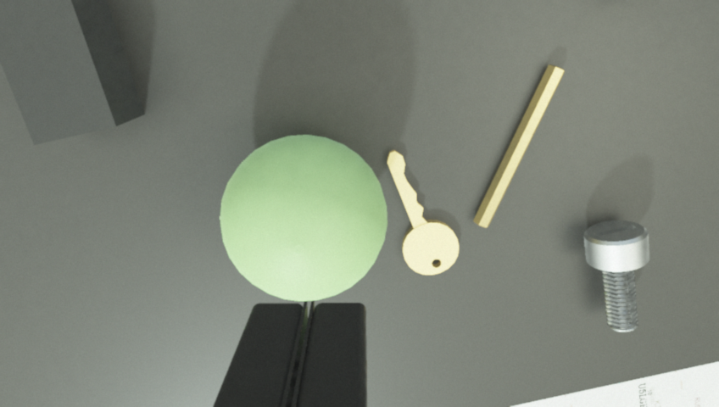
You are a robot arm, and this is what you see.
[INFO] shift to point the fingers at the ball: Left: 0.3 inches, then up: 0.3 inches
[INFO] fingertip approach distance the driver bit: 4.4 inches
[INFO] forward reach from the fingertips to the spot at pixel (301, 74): 4.5 inches
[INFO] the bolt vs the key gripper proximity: The key
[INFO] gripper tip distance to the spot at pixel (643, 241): 6.0 inches
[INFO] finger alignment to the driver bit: Right: 2.7 inches, then up: 0.7 inches
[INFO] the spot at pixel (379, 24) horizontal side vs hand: Right
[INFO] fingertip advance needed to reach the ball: 2.3 inches
